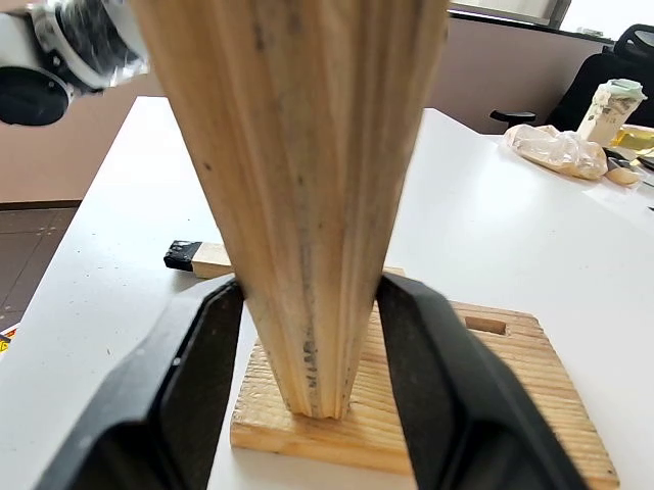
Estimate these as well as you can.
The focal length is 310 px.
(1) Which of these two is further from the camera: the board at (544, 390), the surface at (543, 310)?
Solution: The surface at (543, 310)
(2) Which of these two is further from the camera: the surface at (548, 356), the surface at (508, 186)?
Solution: The surface at (508, 186)
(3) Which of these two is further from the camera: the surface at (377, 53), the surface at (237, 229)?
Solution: The surface at (237, 229)
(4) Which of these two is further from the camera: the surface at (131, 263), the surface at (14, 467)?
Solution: The surface at (131, 263)
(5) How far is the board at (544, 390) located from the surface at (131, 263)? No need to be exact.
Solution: 35 centimetres
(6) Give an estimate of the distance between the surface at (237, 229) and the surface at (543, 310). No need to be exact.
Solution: 34 centimetres
